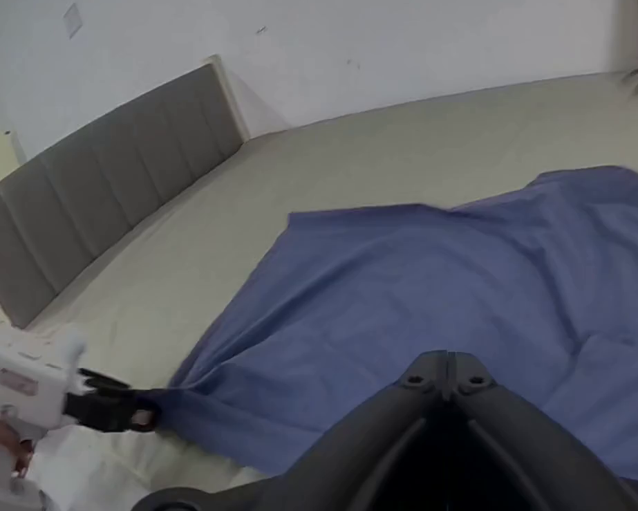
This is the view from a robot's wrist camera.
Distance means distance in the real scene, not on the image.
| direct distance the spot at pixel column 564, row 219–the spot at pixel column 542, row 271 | 7.9 cm. |
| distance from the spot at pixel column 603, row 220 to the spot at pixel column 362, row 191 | 46.5 cm. |
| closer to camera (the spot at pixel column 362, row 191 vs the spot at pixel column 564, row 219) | The spot at pixel column 564, row 219. |
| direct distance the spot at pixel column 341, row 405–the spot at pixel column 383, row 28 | 113.2 cm. |
